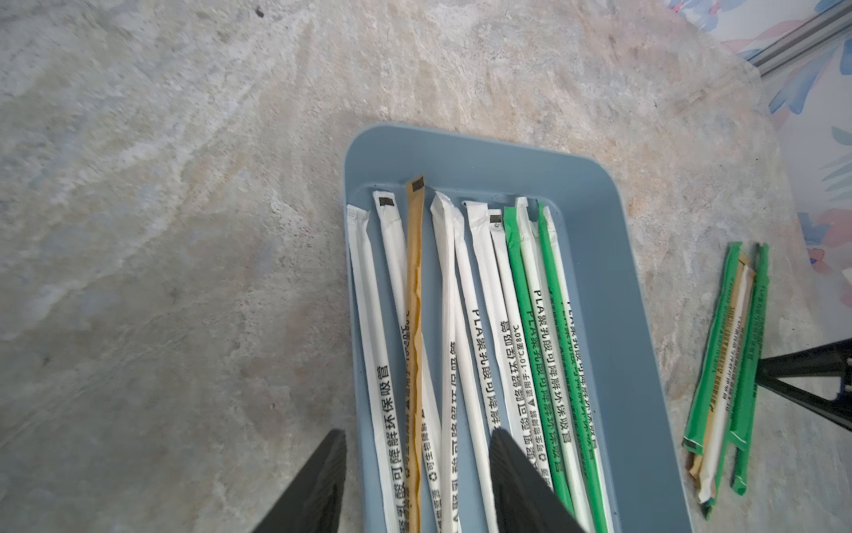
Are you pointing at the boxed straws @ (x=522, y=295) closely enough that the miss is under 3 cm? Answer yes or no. no
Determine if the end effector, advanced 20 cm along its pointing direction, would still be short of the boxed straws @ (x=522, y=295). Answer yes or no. no
